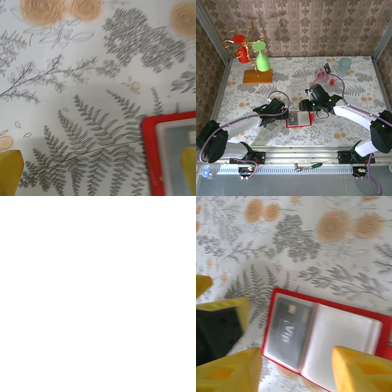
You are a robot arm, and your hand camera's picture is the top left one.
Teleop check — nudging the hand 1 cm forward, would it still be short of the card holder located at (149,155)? Yep
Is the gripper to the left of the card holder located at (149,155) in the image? Yep
